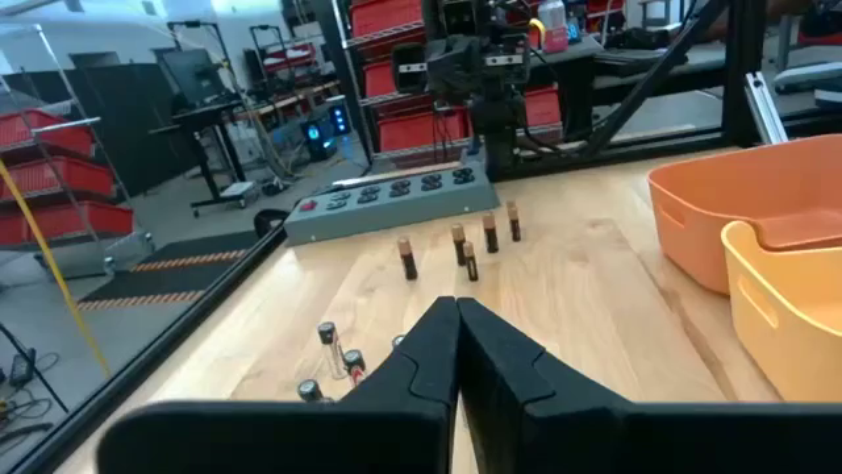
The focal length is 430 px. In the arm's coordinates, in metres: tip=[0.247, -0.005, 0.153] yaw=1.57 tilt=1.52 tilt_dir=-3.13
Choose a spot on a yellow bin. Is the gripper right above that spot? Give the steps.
Yellow bin: at (787, 348)
Spot straight below the gripper: below the picture
Offset right in the picture ≈ 0.171 m
Offset up in the picture ≈ 0.103 m
Picture right, in the arm's axes = (cos(yaw), sin(yaw)) = (cos(1.57), sin(1.57)) = (0.001, 1.000)
Picture up, in the arm's axes = (-sin(yaw), cos(yaw)) = (-1.000, 0.001)
Move = offset right × picture right + offset up × picture up = 0.171 × (0.001, 1.000) + 0.103 × (-1.000, 0.001) = (-0.103, 0.171) m
Goal = tip + move = (0.247, -0.005) + (-0.103, 0.171) = (0.144, 0.166) m
Distance to move = √((-0.103)² + 0.171²) = 0.200 m
Lined up (within 0.02 m)? 0.200 ≥ 0.02, so no
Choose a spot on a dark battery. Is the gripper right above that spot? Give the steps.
Dark battery: at (490, 224)
Spot straight below the gripper: below the picture
Offset right in the picture ≈ 0.039 m
Offset up in the picture ≈ 0.379 m
Picture right, in the arm's axes = (cos(yaw), sin(yaw)) = (cos(1.57), sin(1.57)) = (0.001, 1.000)
Picture up, in the arm's axes = (-sin(yaw), cos(yaw)) = (-1.000, 0.001)
Move = offset right × picture right + offset up × picture up = 0.039 × (0.001, 1.000) + 0.379 × (-1.000, 0.001) = (-0.379, 0.039) m
Goal = tip + move = (0.247, -0.005) + (-0.379, 0.039) = (-0.132, 0.034) m
Distance to move = √((-0.379)² + 0.039²) = 0.381 m
Lined up (within 0.02 m)? 0.381 ≥ 0.02, so no
